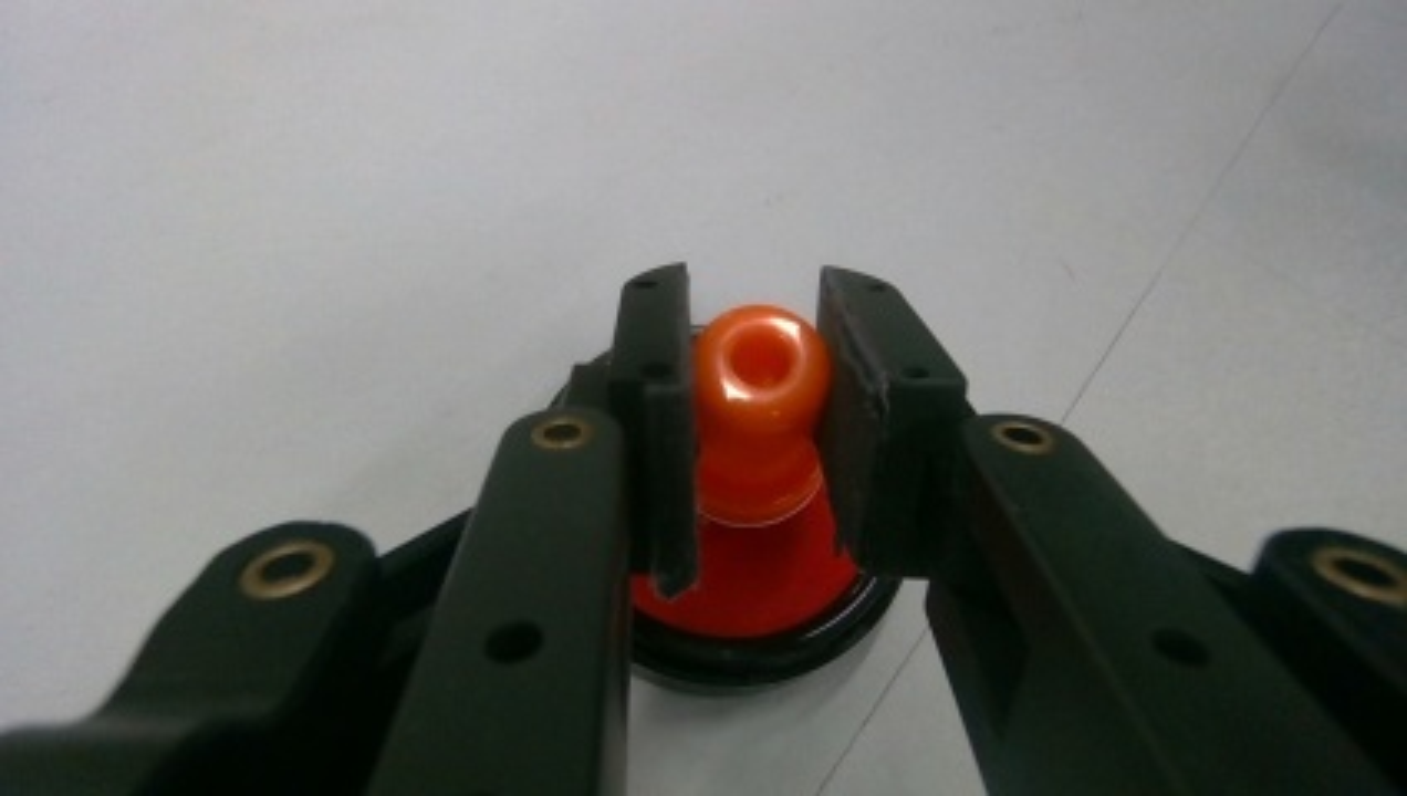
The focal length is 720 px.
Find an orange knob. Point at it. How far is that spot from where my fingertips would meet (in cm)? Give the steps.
Where the fingertips would meet: pixel (735, 367), depth ≈ 10.8 cm
Orange knob: pixel (758, 349), depth ≈ 10.1 cm
Forward = object depth - fingertip depth = 10.1 - 10.8 = -0.7 cm
Right of the fingertips ≈ 0.3 cm
Down from the fingertips ≈ -0.2 cm
Straight-line distance = sqrt(forward^2 + right^2 + down^2) = sqrt((-0.7)^2 + 0.3^2 + (-0.2)^2) = 0.8 cm
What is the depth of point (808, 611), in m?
0.12
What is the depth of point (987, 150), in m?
0.21
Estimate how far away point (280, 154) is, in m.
0.17
